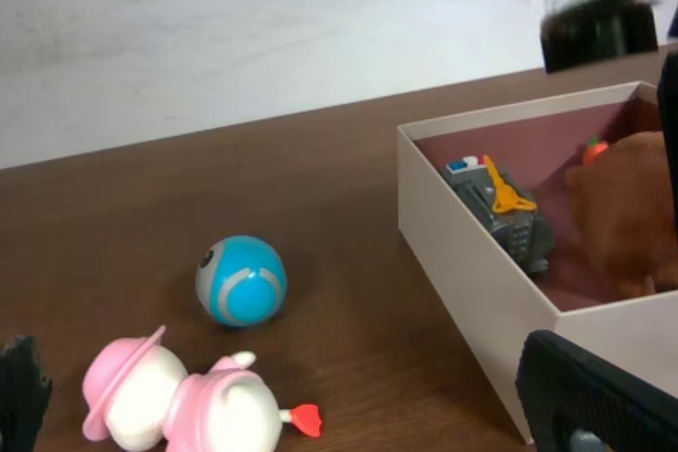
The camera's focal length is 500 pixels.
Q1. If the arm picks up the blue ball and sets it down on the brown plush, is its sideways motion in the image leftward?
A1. No.

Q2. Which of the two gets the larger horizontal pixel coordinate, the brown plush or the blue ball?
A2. The brown plush.

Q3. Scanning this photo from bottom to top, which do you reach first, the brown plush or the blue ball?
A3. The blue ball.

